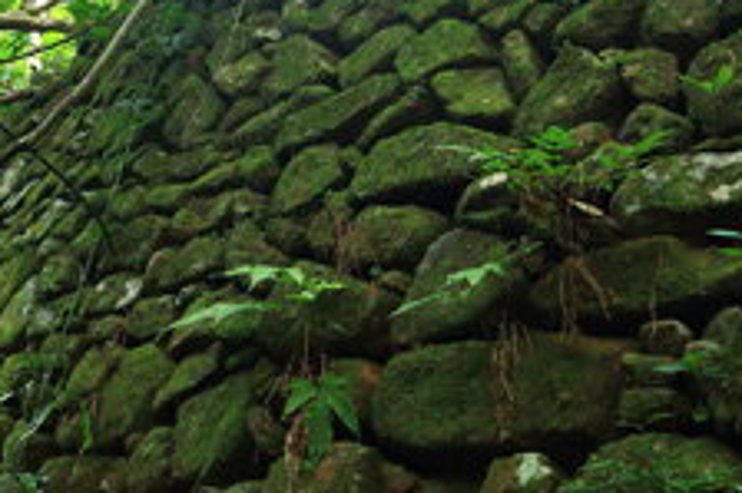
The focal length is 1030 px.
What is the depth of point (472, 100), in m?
2.65
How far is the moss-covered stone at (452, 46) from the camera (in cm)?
283.4
